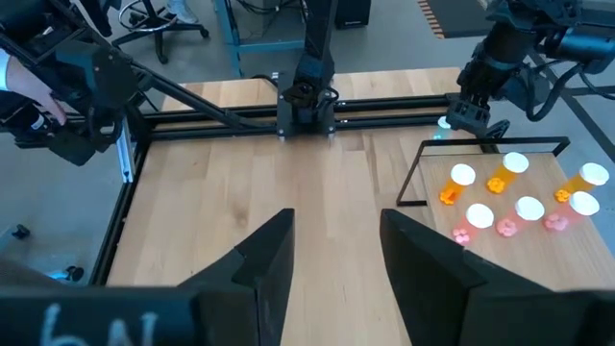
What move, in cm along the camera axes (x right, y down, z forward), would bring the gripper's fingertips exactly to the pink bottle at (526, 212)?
23.2, 2.8, 22.8
